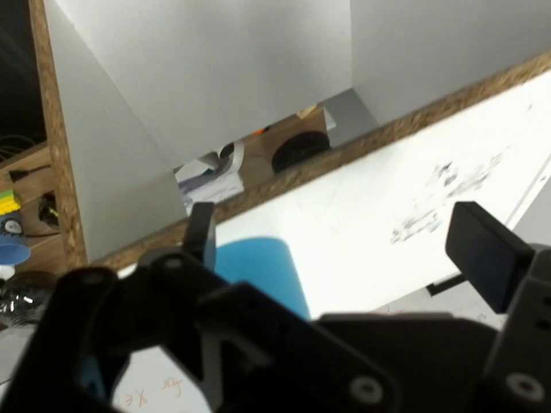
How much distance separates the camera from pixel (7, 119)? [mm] Roughly 1357 millimetres from the viewpoint.
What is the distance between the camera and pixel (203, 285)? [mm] Depth: 102 millimetres.
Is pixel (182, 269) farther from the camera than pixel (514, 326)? yes
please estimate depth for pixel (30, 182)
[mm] The depth is 962 millimetres.
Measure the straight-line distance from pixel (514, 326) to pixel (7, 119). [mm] Close to 1608 millimetres.
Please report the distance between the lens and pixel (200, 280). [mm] Close to 105 millimetres.
